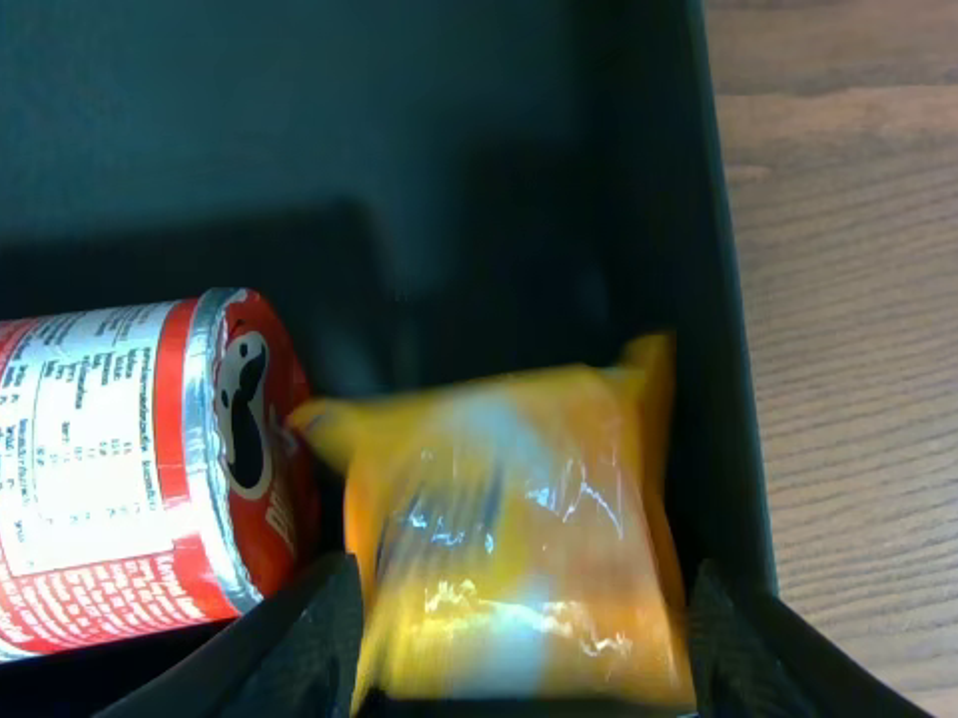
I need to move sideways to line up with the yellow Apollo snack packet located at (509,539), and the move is 0.1 cm to the left.
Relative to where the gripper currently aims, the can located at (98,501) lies 6.3 cm to the left and 1.0 cm up.
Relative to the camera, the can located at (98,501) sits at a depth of 9.7 cm.
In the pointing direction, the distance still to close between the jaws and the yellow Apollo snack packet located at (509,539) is 1.5 cm.
